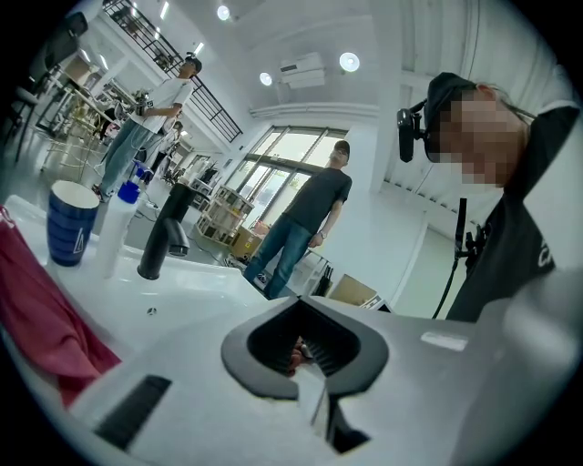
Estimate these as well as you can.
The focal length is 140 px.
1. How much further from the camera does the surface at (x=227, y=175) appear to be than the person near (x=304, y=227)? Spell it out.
Three hundred forty-four centimetres.
